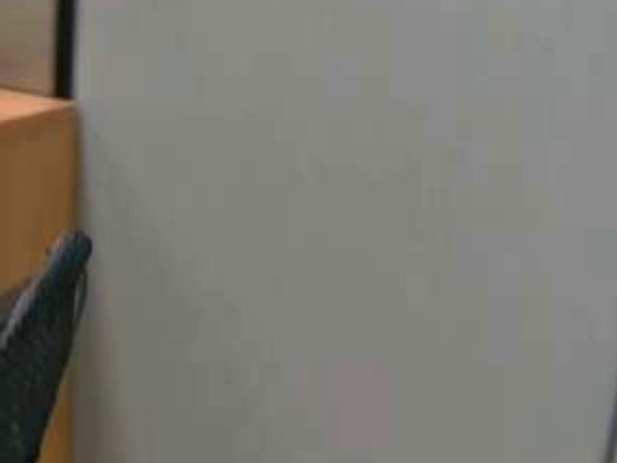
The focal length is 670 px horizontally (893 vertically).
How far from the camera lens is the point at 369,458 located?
63.9cm

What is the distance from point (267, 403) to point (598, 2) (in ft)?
1.305

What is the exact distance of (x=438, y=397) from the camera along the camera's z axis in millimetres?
622

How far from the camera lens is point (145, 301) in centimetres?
64.6

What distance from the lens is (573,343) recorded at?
597 mm

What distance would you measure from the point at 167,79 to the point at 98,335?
0.202 m

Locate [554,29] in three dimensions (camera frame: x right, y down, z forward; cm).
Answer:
(20.6, -12.6, 56.6)

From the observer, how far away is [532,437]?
0.614 m

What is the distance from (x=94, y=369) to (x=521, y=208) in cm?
42.4

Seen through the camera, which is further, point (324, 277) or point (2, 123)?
point (324, 277)

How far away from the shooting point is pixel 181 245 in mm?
634

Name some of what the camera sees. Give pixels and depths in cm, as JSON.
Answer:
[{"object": "grey wall panel", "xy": [379, 132], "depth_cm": 59.7}]

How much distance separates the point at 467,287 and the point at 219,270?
230 mm

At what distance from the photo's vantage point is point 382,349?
2.041 ft

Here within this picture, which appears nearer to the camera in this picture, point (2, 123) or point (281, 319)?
point (2, 123)

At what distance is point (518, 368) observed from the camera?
1.993 ft

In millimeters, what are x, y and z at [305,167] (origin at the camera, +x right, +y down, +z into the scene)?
(-4, -42, 609)
